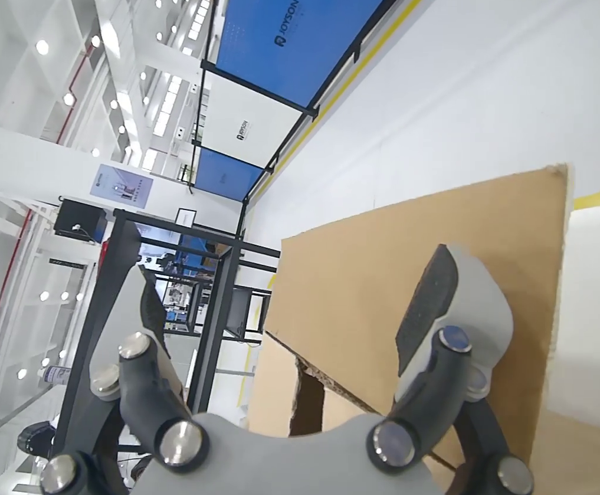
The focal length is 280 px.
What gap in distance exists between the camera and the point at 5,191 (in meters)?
2.772

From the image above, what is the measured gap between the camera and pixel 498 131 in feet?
3.055

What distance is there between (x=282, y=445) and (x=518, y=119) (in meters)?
1.165

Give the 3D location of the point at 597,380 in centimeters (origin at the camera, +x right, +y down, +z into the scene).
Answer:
(19.6, 8.9, 17.7)

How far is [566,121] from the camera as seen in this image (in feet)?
2.394

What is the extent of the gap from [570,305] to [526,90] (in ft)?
3.329

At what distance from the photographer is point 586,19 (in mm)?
704

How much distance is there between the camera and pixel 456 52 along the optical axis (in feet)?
3.933

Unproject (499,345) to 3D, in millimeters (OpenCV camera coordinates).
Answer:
(52, 26, 75)

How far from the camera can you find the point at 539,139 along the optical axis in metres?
0.794

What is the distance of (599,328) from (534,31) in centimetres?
119.8

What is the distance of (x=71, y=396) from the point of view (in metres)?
0.656

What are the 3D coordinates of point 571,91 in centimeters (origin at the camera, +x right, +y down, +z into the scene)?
(77.3, -44.0, 73.0)

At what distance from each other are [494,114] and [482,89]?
0.496 feet

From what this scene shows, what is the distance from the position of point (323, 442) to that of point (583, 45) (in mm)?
1207

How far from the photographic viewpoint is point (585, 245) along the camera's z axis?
0.651 feet

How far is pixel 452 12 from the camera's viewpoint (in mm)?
1279

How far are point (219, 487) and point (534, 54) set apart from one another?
131.6 cm
